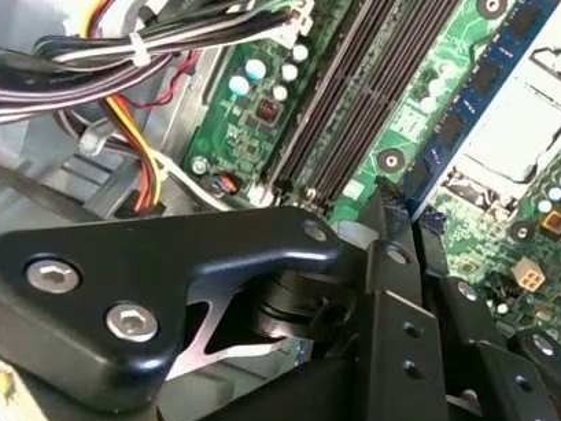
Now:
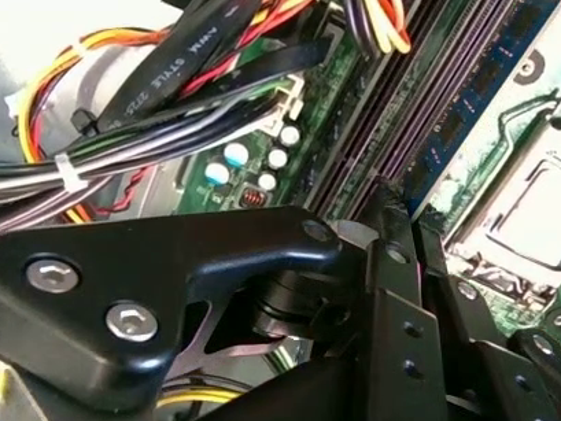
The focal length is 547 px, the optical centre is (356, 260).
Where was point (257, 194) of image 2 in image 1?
[270, 105]
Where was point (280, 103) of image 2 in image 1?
[294, 19]
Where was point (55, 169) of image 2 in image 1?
[129, 42]
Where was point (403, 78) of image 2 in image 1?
[393, 10]
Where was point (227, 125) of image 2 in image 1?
[254, 26]
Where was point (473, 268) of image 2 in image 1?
[449, 179]
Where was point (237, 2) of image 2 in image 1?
out of view
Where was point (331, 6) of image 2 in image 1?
out of view
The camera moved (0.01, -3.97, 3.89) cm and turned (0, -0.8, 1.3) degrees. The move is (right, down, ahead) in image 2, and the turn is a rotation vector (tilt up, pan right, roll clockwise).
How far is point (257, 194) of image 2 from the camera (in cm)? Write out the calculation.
In image 1: (270, 105)
Lens distortion: small
Corrected for the turn = (270, 105) rotated by (0, 0.8, -1.3) degrees = (274, 107)
Disparity in y = 107 - 194 = -87 px
Pixels from centre = 107 - 260 = -153 px
Depth = (focal length * move down - pixels from centre * move ahead) / disparity = (547 * (-3.97) - (-153) * 3.89) / (-87) = (-2171.59 - (-595.17)) / (-87) = -1576.42 / (-87) = 18.1 cm
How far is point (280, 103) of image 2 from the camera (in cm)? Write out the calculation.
In image 1: (294, 19)
Lens distortion: small
Corrected for the turn = (294, 19) rotated by (0, 0.8, -1.3) degrees = (296, 21)
Disparity in y = 21 - 103 = -82 px
Pixels from centre = 21 - 260 = -239 px
Depth = (focal length * move down - pixels from centre * move ahead) / disparity = (547 * (-3.97) - (-239) * 3.89) / (-82) = (-2171.59 - (-929.71)) / (-82) = -1241.88 / (-82) = 15.1 cm
